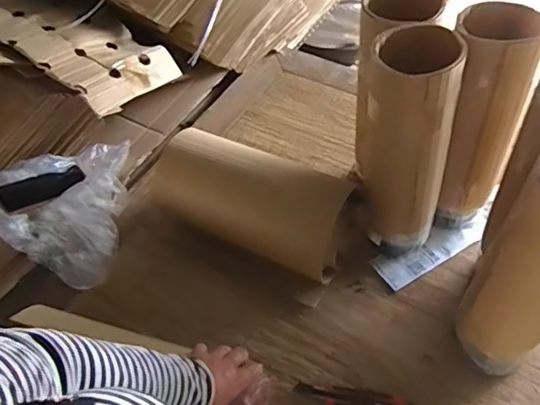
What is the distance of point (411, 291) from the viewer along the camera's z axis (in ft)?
3.051

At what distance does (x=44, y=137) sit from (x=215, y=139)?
35.5cm

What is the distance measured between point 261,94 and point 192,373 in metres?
0.769

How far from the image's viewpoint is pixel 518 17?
2.423 ft

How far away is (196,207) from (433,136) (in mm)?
436

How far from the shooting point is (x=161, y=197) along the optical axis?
980 millimetres

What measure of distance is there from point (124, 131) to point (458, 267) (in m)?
0.701

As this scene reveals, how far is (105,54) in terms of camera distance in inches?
42.23

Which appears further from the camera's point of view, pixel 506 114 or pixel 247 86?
pixel 247 86

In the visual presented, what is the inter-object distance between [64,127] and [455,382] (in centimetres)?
84.1

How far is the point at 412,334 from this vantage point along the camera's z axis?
2.893ft

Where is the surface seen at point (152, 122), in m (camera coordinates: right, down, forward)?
(-0.249, -0.171, 1.143)

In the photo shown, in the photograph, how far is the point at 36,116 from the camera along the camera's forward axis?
1.027 metres

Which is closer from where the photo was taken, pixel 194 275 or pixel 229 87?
pixel 194 275

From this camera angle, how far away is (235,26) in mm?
1199

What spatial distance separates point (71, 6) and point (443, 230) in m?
0.859

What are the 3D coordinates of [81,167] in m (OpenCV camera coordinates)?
(-0.376, -0.069, 1.076)

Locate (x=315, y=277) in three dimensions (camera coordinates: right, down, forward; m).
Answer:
(0.075, 0.123, 0.889)

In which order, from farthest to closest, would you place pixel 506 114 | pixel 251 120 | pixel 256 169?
pixel 251 120 → pixel 256 169 → pixel 506 114

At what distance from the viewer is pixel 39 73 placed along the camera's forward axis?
3.285 ft

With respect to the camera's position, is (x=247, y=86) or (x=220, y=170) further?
(x=247, y=86)

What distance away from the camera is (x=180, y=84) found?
1189 millimetres

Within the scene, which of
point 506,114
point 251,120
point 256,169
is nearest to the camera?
point 506,114
